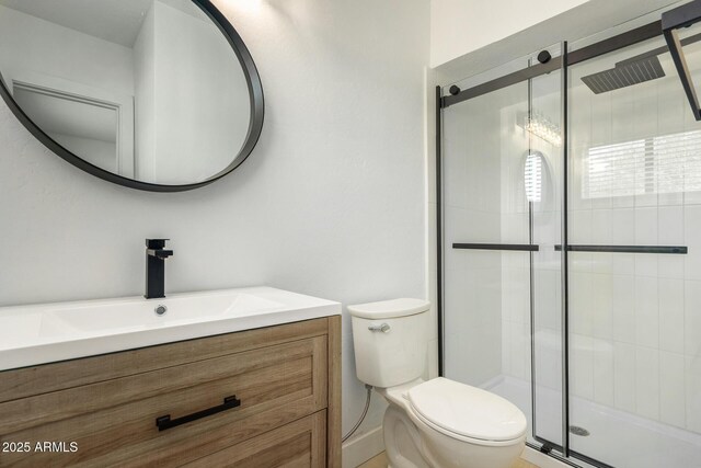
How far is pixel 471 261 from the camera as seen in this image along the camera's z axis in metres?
2.18

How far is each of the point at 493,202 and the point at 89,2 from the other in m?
1.99

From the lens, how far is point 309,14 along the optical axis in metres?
1.61

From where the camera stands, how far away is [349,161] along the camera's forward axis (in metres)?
1.76

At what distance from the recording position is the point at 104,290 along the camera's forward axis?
111 cm

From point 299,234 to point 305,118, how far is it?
1.69ft

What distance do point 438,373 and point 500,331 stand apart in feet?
1.51

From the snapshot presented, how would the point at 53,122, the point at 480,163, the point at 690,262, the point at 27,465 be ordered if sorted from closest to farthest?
the point at 27,465, the point at 53,122, the point at 690,262, the point at 480,163

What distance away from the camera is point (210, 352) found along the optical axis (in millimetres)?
812

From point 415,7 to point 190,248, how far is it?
1899 millimetres

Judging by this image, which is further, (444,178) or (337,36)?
(444,178)

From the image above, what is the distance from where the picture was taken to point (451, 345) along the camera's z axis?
2.20 meters

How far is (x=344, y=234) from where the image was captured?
1.73 metres

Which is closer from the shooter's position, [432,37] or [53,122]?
[53,122]

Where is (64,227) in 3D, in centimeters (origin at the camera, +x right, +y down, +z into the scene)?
(-85, -2, 105)

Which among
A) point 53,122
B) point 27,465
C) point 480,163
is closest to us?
point 27,465

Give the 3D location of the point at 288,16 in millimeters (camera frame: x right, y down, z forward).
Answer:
(-267, -937, 1535)

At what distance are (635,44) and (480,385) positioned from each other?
75.0 inches

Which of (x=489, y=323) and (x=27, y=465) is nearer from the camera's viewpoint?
(x=27, y=465)

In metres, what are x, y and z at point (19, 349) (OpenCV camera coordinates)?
(-0.56, 0.20, 0.60)

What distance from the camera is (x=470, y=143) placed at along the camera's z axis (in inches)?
85.0

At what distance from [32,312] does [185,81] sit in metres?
0.86

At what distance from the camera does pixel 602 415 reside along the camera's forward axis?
5.89ft
